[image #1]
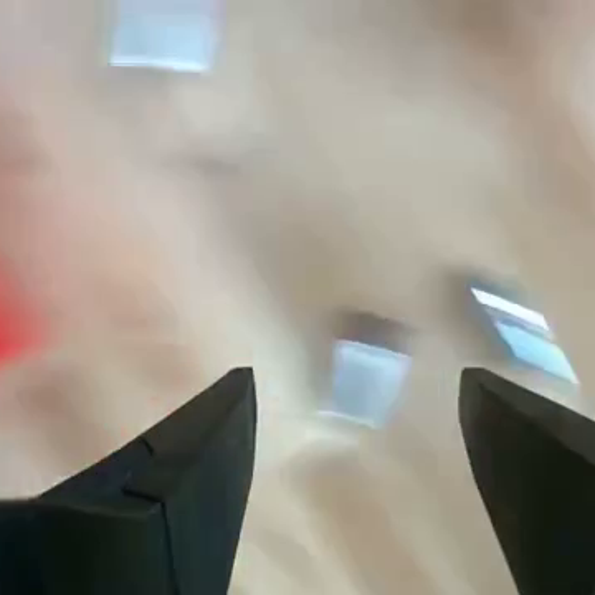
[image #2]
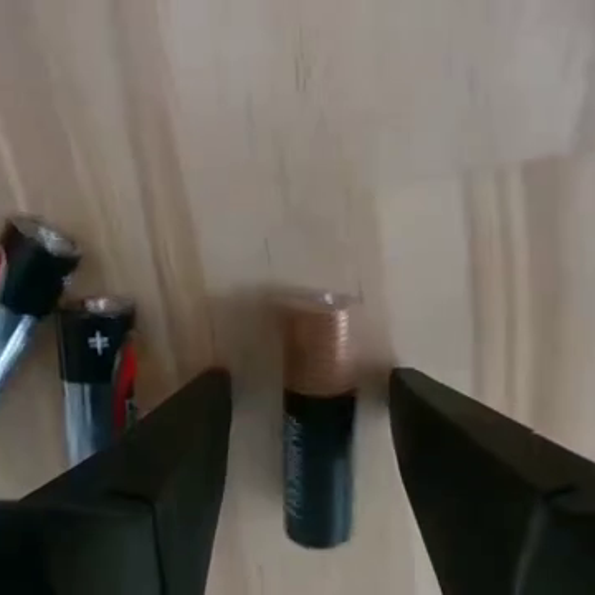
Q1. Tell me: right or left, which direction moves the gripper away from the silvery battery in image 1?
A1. right

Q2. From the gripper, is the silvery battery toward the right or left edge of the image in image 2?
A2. left

